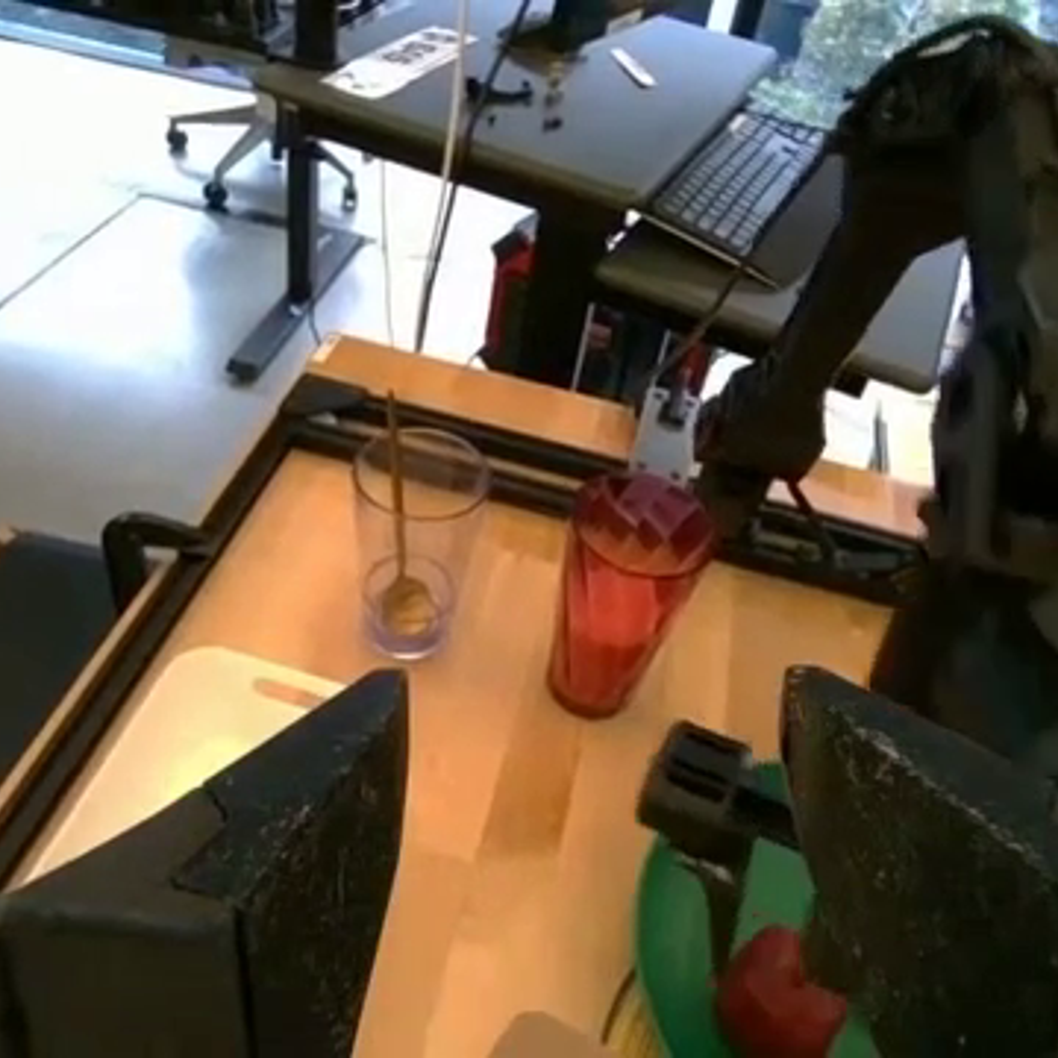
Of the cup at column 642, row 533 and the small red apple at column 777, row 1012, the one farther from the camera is the cup.
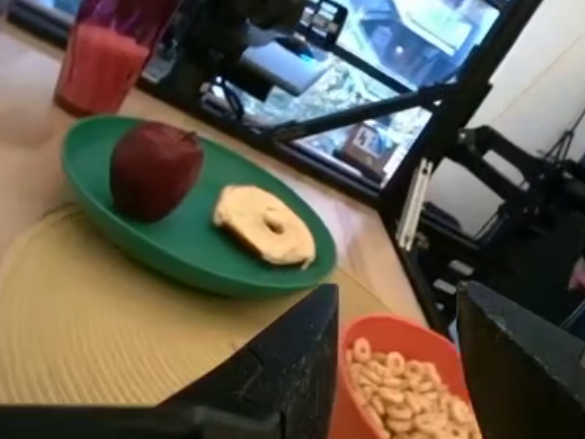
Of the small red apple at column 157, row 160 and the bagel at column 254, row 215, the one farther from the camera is the bagel.
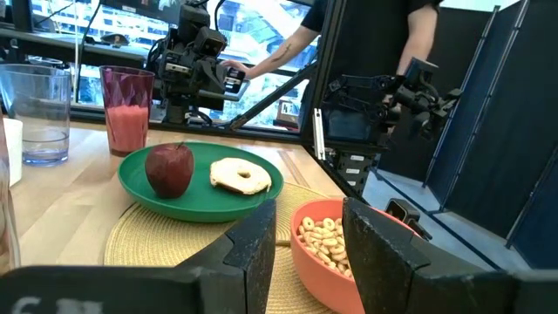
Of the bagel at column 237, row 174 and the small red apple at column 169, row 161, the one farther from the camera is the bagel.
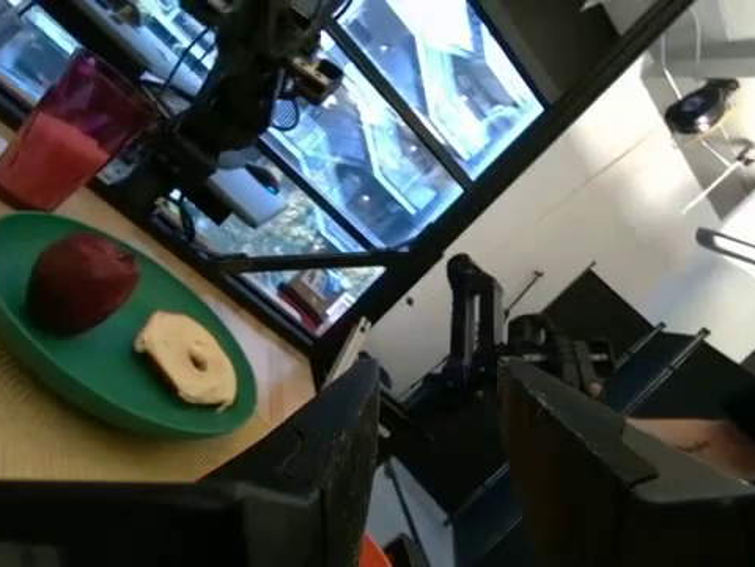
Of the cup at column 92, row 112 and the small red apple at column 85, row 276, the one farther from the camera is the cup.
